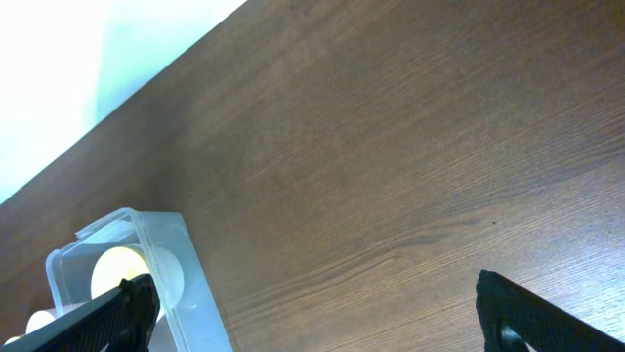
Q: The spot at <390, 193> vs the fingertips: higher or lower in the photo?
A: In the photo, the spot at <390, 193> appears higher than the fingertips.
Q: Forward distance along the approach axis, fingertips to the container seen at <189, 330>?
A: That'd be 20.9 cm.
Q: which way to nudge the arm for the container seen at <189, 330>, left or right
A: Going by the photo, left.
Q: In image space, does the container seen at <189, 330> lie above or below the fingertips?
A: In the 2D image, the container seen at <189, 330> is below the fingertips.
